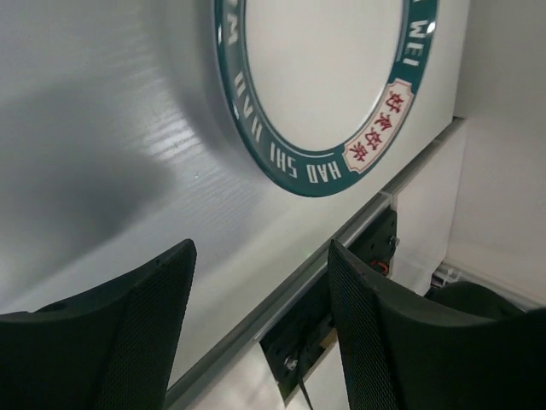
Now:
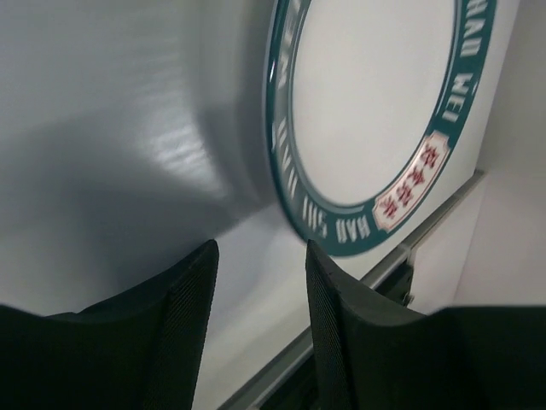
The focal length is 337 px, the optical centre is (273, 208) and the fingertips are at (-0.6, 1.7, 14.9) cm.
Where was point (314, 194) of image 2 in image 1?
[281, 142]
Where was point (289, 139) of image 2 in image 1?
[249, 92]
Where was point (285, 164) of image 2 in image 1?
[246, 112]
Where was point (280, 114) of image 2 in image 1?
[234, 68]
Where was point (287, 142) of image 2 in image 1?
[246, 93]
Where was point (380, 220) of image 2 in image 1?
[351, 163]
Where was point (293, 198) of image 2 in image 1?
[259, 142]
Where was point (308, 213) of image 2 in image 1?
[276, 156]
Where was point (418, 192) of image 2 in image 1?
[386, 136]
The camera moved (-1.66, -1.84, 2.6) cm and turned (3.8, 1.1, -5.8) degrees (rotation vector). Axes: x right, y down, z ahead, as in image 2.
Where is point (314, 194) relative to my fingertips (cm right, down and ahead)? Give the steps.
Same point in image 1: (281, 142)
Lens distortion: small
Without the rotation = (281, 142) rotated by (-3.8, -1.1, 5.8) degrees = (280, 166)
Parallax in x = 280 − 314 = -34 px
Pixels from centre = 280 − 273 = 7 px
Depth = (focal length × move right − pixels from centre × move ahead) ÷ parallax = (337 × (-1.66) − 7 × 2.6) ÷ (-34) = (-559.42 − 18.2) ÷ (-34) = -577.62 ÷ (-34) = 17.0 cm
Right of the camera = (x − centre x) × depth ÷ focal length = (314 − 273) × 17.0 ÷ 337 = 2.1 cm
Down from the camera = (y − centre y) × depth ÷ focal length = (194 − 208) × 17.0 ÷ 337 = -0.7 cm
Offset = (right, down, depth) − fingertips = (2.1, -0.7, 17.0) − (-0.6, 1.7, 14.9) = (2.7, -2.4, 2.1) cm
Would the fingertips close on that exact spot? no
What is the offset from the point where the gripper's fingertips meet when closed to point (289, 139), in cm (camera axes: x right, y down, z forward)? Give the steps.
Same point in image 1: (249, 92)
Lens distortion: small
Without the rotation = (249, 92) rotated by (-3.8, -1.1, 5.8) degrees = (254, 114)
Parallax in x = 254 − 289 = -35 px
Pixels from centre = 254 − 273 = -19 px
Depth = (focal length × move right − pixels from centre × move ahead) ÷ parallax = (337 × (-1.66) − (-19) × 2.6) ÷ (-35) = (-559.42 − (-49.4)) ÷ (-35) = -510.02 ÷ (-35) = 14.6 cm
Right of the camera = (x − centre x) × depth ÷ focal length = (289 − 273) × 14.6 ÷ 337 = 0.7 cm
Down from the camera = (y − centre y) × depth ÷ focal length = (139 − 208) × 14.6 ÷ 337 = -3.0 cm
Offset = (right, down, depth) − fingertips = (0.7, -3.0, 14.6) − (-0.6, 1.7, 14.9) = (1.3, -4.7, -0.3) cm
Would the fingertips close on that exact spot? no
